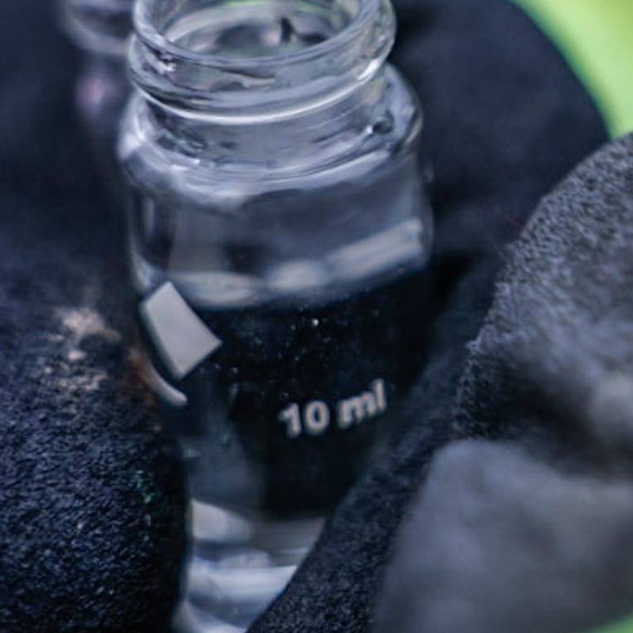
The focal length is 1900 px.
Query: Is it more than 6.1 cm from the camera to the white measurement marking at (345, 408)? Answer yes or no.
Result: Yes
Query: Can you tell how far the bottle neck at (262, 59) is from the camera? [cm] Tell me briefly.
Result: Around 14 cm.
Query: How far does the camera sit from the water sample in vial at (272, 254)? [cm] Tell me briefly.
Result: About 14 cm.
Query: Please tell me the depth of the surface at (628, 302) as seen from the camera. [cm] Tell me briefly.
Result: I'd estimate 12 cm.
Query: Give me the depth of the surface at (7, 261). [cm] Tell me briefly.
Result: Close to 16 cm.
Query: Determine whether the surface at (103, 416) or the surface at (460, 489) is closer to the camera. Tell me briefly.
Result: The surface at (460, 489) sits closer.
